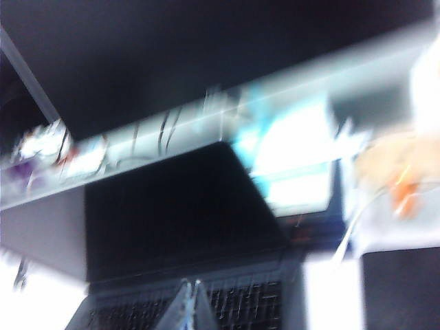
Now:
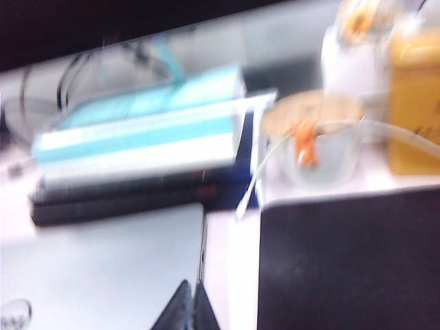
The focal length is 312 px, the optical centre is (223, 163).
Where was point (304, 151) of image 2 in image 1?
[400, 201]
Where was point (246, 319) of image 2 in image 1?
out of view
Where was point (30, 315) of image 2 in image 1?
out of view
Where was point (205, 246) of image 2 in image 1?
[307, 287]
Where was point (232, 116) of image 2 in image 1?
[322, 164]
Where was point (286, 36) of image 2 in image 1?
[367, 72]
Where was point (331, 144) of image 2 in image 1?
[427, 192]
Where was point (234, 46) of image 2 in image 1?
[314, 86]
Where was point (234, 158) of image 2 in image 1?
[326, 202]
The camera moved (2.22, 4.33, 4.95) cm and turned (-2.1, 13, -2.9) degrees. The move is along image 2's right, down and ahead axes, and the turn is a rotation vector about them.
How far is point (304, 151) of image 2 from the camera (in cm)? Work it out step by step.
Same point in image 1: (400, 201)
Lens distortion: small
Without the rotation = (400, 201) rotated by (2.1, -13, 2.9) degrees = (314, 193)
Shift in y = 193 - 151 = 42 px
Pixels from centre = 193 - 163 = 30 px
Depth = (focal length × move down - pixels from centre × move ahead) / shift = (312 × 4.33 - 30 × 4.95) / 42 = (1350.96 - 148.5) / 42 = 1202.46 / 42 = 28.6 cm
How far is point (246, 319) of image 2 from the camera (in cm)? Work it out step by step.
Same point in image 1: out of view, so can't triangulate
Estimated depth ≈ 23.5 cm
